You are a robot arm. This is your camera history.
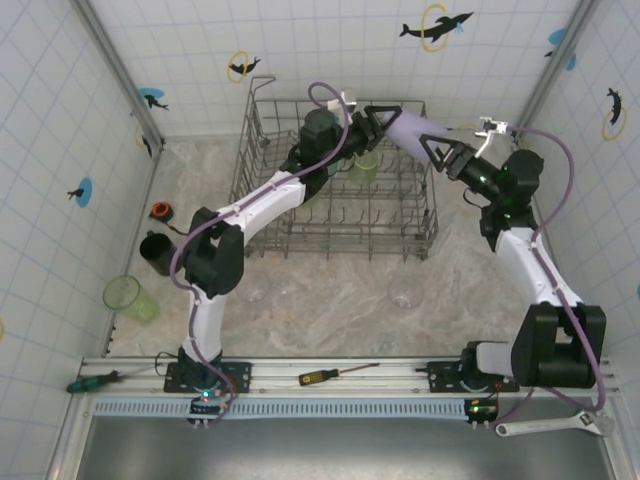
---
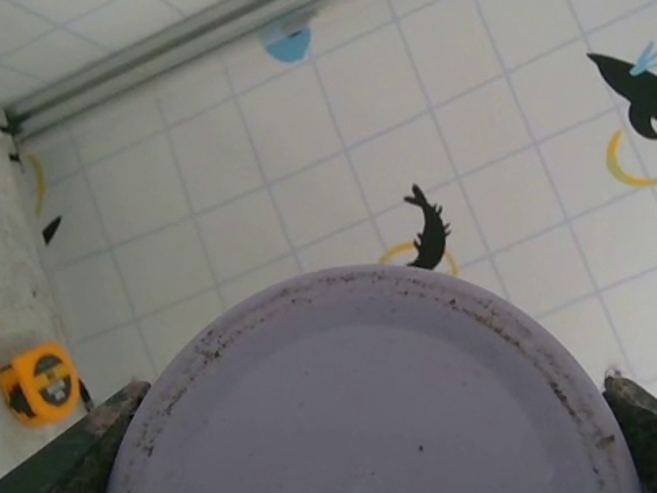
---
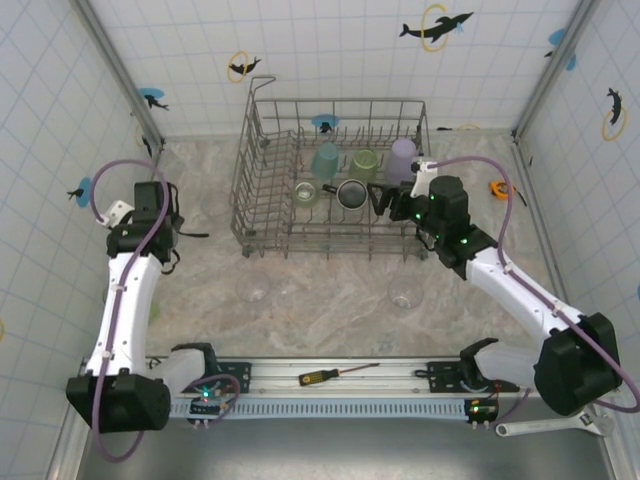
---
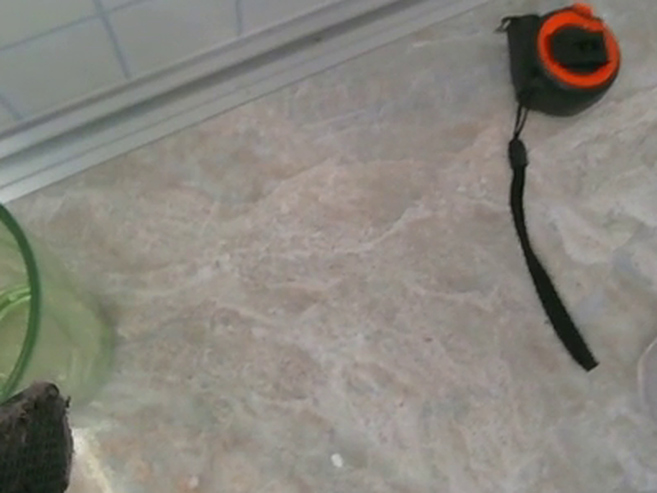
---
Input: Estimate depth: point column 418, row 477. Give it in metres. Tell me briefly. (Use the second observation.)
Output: I'd estimate 0.077 m.
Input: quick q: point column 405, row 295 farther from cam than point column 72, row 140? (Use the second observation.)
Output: Nope
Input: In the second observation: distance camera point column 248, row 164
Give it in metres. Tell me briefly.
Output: Depth: 0.619 m.
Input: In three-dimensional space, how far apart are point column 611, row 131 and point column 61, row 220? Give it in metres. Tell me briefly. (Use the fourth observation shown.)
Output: The distance is about 0.298 m.
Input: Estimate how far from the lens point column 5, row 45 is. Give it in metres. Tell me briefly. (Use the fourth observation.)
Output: It's roughly 0.296 m from the lens.
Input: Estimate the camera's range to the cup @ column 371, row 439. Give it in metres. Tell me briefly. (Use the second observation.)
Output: Close to 0.079 m.
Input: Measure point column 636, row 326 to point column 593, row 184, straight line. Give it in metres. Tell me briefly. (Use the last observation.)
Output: Looks like 0.080 m.
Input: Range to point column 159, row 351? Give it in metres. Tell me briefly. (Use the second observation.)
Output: The camera is 0.641 m from point column 159, row 351.
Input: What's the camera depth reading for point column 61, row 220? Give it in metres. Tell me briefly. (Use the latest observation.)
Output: Roughly 0.317 m from the viewpoint.
